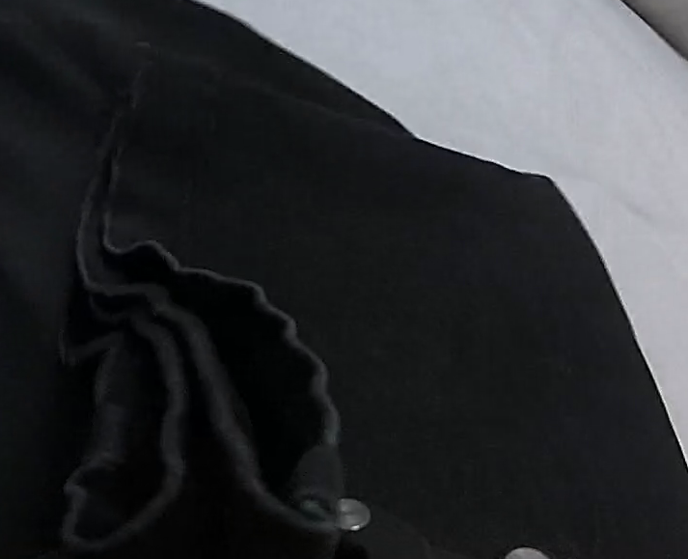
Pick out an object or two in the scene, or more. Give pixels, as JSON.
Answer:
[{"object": "bunched leg hems", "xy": [194, 377]}]

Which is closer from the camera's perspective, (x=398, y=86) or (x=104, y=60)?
(x=104, y=60)

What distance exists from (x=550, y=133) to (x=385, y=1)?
14.8 centimetres

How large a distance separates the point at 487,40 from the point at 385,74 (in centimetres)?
17.1

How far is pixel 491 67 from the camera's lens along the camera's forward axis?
1.347 ft

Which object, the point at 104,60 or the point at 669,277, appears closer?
the point at 104,60

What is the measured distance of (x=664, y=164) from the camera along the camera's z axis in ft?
1.68

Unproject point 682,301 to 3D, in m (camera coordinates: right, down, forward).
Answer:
(0.242, 0.018, 0.372)

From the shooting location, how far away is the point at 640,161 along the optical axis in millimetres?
476

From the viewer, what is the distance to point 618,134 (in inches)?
18.97

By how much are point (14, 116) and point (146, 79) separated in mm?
50

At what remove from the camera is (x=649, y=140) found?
529mm

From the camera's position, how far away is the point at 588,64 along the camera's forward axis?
55.6cm

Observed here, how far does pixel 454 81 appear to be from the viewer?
36.2 cm

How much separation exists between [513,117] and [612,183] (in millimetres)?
99

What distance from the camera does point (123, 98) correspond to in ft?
0.61

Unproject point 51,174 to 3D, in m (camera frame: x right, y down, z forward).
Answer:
(-0.087, -0.031, 0.161)
